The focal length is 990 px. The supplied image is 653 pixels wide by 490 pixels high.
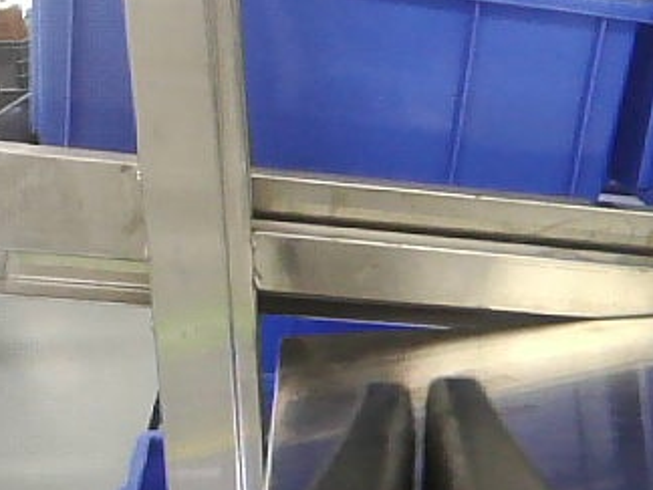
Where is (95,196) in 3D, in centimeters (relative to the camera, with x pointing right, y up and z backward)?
(-15.2, 3.3, -67.7)

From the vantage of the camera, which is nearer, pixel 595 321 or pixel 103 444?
pixel 595 321

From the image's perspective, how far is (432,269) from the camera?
2.165 feet

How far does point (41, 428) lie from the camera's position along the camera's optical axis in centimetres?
219.9

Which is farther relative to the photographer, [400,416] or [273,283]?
[273,283]

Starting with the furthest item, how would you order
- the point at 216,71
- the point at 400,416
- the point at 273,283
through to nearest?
the point at 273,283 > the point at 216,71 > the point at 400,416

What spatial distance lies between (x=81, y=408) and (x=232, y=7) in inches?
71.15

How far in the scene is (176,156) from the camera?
61.9cm

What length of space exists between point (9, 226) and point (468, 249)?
30.5 centimetres

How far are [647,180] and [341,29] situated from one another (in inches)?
10.53

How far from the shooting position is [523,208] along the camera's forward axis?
2.261 feet

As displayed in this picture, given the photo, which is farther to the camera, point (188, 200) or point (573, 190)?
point (573, 190)

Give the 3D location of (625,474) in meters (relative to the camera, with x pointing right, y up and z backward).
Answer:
(0.144, -0.111, -0.476)

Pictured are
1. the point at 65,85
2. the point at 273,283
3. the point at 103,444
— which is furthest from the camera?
the point at 103,444

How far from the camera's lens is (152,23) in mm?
591

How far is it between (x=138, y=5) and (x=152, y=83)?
0.047 meters

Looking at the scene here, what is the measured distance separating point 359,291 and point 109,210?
0.574 ft

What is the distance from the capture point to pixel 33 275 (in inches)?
28.03

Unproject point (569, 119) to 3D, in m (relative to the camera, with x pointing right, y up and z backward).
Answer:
(0.188, 0.097, -0.755)

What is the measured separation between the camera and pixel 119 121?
2.435 ft

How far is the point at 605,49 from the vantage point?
734mm

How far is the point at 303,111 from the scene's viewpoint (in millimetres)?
751
